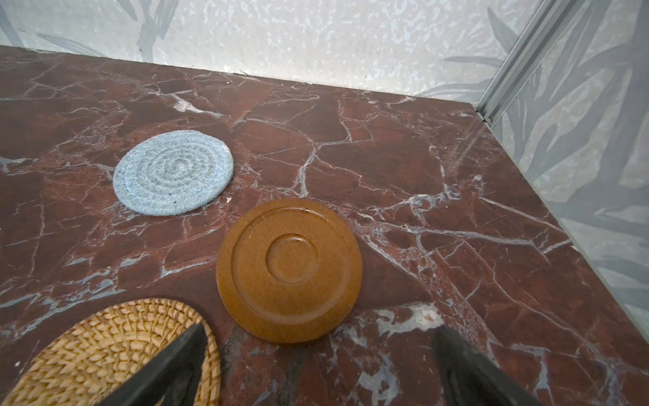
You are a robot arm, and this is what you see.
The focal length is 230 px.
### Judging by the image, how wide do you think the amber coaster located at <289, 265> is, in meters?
0.106 meters or so.

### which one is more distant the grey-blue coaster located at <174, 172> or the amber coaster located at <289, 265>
My answer is the grey-blue coaster.

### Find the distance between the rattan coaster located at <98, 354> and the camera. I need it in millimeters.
132 millimeters.

